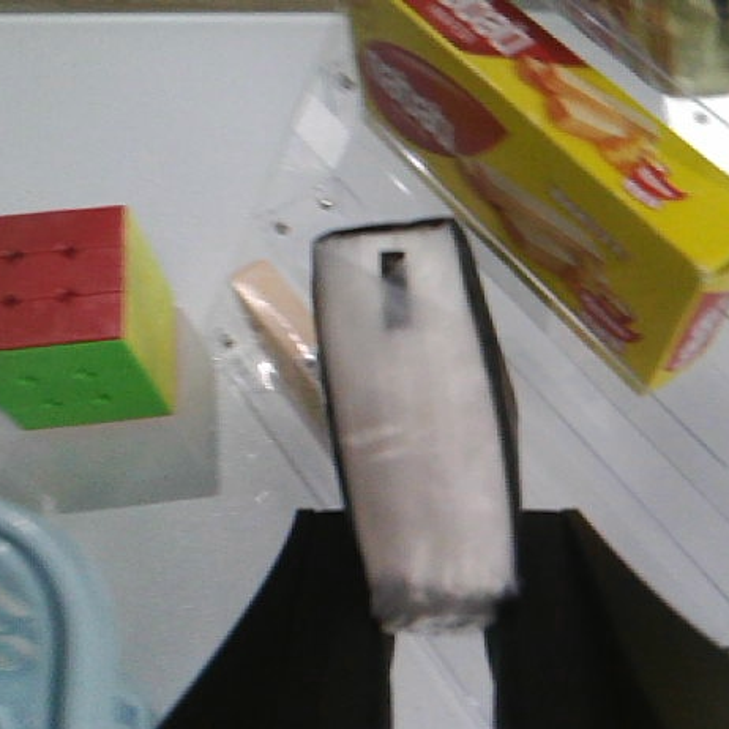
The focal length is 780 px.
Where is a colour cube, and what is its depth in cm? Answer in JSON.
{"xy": [62, 322], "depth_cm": 39.6}
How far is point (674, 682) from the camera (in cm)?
7.5
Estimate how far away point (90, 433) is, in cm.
46.6
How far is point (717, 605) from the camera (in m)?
0.429
